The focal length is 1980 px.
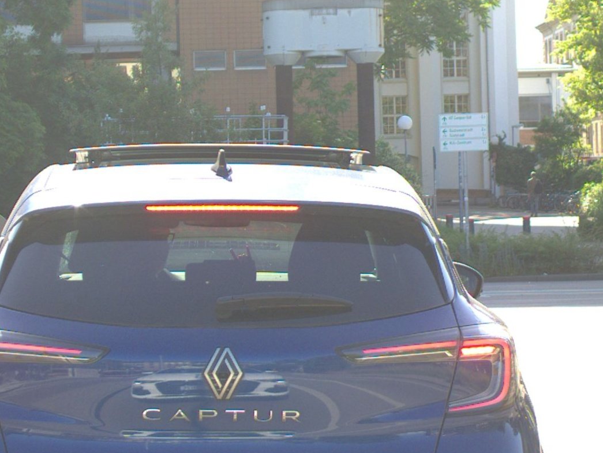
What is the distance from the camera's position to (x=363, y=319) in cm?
505

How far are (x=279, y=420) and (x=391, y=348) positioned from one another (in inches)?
13.5

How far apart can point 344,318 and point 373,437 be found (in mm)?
301

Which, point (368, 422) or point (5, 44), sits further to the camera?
point (5, 44)

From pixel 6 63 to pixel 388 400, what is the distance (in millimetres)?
48718

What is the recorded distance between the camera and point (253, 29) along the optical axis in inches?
3127

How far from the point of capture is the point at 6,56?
173 feet

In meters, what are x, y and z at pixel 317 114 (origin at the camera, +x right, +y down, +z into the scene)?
(0.50, -3.58, 63.86)

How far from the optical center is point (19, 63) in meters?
52.9

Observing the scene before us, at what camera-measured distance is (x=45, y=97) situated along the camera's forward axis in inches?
2414

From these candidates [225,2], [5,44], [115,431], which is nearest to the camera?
[115,431]

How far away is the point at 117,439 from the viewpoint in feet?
16.1

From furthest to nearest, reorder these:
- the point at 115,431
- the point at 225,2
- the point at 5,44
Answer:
the point at 225,2 → the point at 5,44 → the point at 115,431

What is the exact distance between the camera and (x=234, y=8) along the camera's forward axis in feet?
261

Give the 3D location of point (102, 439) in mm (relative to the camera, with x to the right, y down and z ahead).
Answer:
(-492, 523, 4892)

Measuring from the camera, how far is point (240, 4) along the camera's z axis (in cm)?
7937

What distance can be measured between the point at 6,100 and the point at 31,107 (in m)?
1.44

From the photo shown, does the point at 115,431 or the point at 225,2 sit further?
the point at 225,2

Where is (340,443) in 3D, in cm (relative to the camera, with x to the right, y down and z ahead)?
(10, 54, 492)

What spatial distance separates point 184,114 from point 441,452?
119 feet

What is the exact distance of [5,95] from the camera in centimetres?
5454

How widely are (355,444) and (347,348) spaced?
241mm
